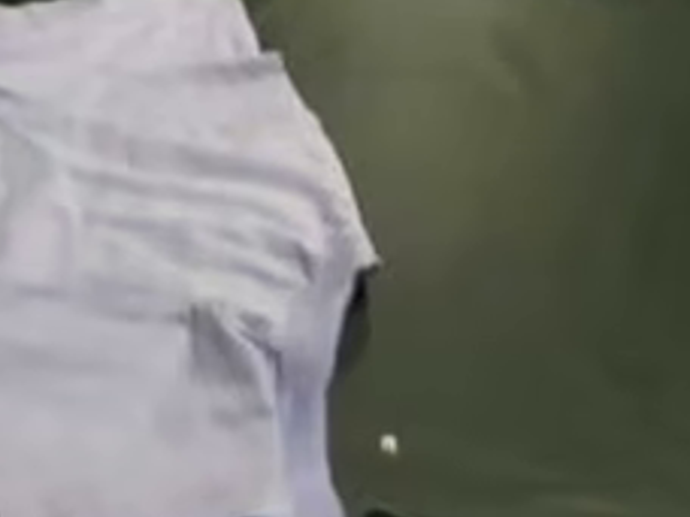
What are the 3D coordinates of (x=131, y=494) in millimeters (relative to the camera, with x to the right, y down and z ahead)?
(-58, 64, 263)

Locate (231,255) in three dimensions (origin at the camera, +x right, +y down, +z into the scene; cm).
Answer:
(-4.2, -0.1, 36.1)

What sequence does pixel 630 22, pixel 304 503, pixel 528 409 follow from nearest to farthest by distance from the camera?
pixel 304 503
pixel 528 409
pixel 630 22

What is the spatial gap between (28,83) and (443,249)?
0.22 metres

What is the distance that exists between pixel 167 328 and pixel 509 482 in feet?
0.38

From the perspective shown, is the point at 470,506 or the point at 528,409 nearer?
the point at 470,506

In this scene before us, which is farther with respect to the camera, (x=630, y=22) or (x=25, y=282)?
(x=630, y=22)

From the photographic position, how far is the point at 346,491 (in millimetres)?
290

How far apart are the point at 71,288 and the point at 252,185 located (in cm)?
9.4

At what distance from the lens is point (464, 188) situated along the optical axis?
16.84 inches

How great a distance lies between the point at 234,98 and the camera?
46.8 centimetres

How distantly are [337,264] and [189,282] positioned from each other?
5.3cm

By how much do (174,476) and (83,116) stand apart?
0.750 ft

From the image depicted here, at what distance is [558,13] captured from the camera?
58.0cm

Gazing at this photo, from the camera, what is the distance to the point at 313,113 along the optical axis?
0.47 meters

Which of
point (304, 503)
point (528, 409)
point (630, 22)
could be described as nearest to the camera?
point (304, 503)

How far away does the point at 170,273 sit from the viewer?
0.35 meters

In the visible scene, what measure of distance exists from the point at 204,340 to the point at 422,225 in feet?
0.39

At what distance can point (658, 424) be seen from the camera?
1.073ft

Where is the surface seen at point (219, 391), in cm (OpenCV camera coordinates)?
(-3.9, 4.1, 30.2)

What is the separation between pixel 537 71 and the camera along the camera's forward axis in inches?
20.48

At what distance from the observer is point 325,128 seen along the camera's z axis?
46.3cm
